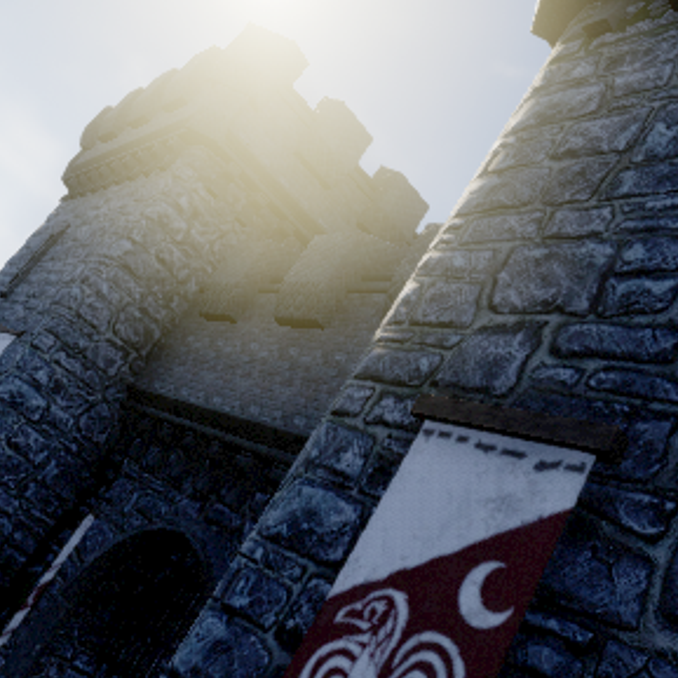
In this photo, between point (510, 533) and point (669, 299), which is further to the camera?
point (669, 299)

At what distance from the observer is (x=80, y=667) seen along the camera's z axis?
1372 centimetres

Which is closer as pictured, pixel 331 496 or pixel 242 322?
pixel 331 496

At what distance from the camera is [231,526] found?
38.4ft

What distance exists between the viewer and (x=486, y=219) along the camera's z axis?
7.41 meters

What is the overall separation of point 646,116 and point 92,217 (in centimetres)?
1601

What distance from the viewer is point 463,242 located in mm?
7414

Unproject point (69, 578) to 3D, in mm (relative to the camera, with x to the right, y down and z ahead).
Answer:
(-4753, 4135, 13362)

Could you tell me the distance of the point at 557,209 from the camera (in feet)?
22.2

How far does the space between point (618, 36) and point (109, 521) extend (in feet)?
38.5

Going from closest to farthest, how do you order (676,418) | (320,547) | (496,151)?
(676,418), (320,547), (496,151)

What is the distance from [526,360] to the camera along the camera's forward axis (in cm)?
584

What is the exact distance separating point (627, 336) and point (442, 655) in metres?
2.45

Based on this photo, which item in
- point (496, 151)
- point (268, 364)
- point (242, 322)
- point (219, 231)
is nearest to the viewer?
point (496, 151)

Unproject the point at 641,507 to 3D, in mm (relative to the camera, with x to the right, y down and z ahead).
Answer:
(1725, 946, 4497)

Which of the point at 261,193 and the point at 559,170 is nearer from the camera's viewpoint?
the point at 559,170

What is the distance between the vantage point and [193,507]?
12.7 meters

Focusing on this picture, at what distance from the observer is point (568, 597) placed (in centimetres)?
445

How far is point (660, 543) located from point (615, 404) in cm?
102

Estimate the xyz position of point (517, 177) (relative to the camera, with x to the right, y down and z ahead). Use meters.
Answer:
(1.78, -1.66, 7.54)

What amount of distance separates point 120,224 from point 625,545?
48.7ft

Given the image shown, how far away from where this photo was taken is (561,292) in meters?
6.06

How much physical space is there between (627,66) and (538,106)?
99cm
